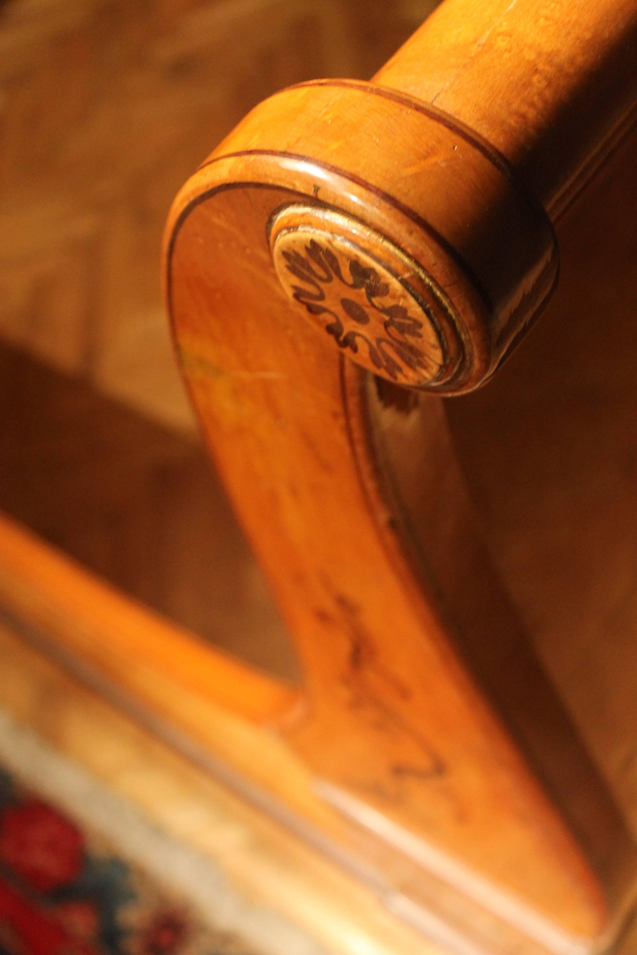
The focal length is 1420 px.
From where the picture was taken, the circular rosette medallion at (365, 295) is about 34.9cm away.
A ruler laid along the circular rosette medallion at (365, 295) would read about 5.8cm.
